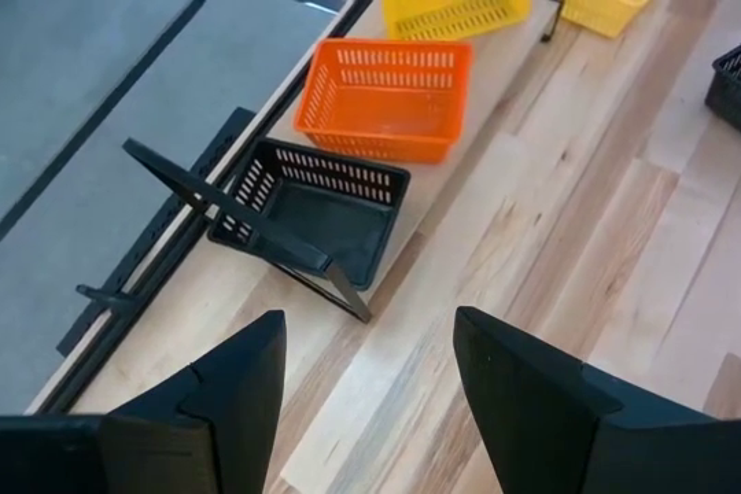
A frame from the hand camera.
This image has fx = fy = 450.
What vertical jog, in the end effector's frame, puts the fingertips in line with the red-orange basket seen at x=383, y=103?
0.042 metres up
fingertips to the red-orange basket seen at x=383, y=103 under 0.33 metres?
No
